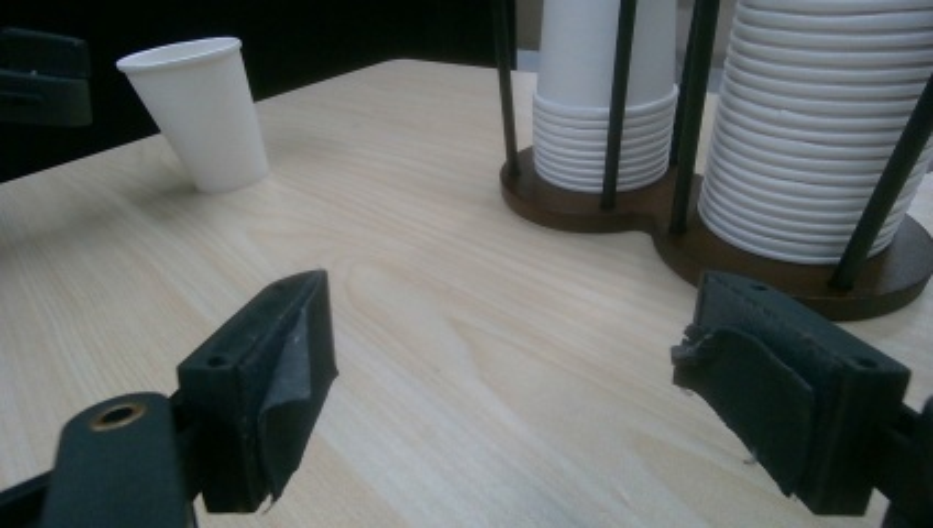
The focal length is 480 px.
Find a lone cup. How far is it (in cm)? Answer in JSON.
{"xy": [203, 108], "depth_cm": 30.3}
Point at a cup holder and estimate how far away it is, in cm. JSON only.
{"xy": [703, 249], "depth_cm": 20.4}
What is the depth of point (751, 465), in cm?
13.8
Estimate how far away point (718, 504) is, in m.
0.130
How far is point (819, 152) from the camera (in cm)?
16.4
